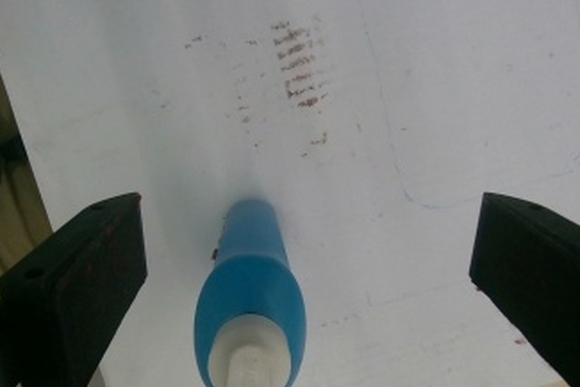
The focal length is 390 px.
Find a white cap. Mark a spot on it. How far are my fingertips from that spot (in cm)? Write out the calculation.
Where the fingertips would meet: at (301, 211), depth ≈ 11.2 cm
White cap: at (248, 357), depth ≈ 14.0 cm
Ahead = object depth - fingertip depth = 14.0 - 11.2 = 2.8 cm
Right of the fingertips ≈ -1.7 cm
Down from the fingertips ≈ 5.5 cm
Total distance = sqrt(ahead^2 + right^2 + down^2) = sqrt(2.8^2 + (-1.7)^2 + 5.5^2) = 6.4 cm
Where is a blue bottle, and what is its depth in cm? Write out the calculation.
Location: (250, 309)
Edge pixels: (198, 301), (302, 301)
Apparent size = 302 - 198 = 104 px
Actual size ≈ 4.7 cm
Depth = focal length * actual size / apparent size = 390 * 4.7 / 104 = 17.6 cm
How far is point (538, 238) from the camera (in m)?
0.076
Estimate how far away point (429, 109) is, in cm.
33.0
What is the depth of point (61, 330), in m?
0.062
